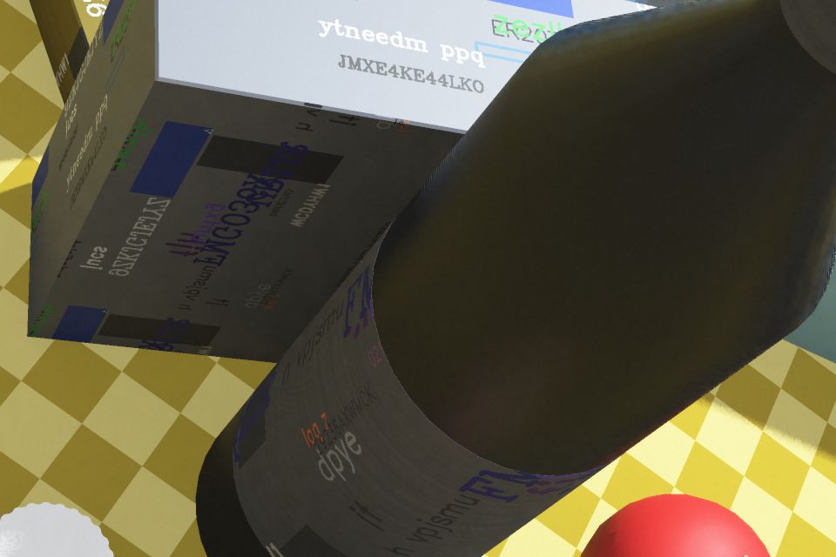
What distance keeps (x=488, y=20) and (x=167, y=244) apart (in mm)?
119

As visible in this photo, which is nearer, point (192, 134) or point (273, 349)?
point (192, 134)

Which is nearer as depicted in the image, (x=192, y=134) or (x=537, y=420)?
(x=537, y=420)

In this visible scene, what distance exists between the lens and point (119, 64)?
460 millimetres

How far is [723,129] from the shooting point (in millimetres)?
327

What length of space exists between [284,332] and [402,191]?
3.91 inches

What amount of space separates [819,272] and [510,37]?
14.9cm

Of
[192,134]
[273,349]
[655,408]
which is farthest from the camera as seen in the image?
[273,349]

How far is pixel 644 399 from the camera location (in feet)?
1.23

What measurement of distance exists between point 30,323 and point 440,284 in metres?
0.21

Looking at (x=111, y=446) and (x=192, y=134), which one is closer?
(x=192, y=134)

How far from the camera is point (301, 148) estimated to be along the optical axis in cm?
45.2

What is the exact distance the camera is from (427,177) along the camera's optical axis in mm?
472

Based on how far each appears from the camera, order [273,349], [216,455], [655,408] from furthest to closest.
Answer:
1. [273,349]
2. [216,455]
3. [655,408]

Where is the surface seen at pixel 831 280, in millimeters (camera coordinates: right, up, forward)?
(165, -1, 645)

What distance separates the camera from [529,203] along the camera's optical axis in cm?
34.9

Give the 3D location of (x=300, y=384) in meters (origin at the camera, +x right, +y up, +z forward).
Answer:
(-0.033, -0.030, 0.460)

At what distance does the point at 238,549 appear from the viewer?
1.686ft

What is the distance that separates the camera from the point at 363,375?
0.42 m

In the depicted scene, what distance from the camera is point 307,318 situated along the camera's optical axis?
547 mm

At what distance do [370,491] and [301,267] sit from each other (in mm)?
97

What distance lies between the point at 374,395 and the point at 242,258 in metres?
0.10

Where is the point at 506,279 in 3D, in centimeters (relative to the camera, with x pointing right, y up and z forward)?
(2.0, 0.0, 36.2)
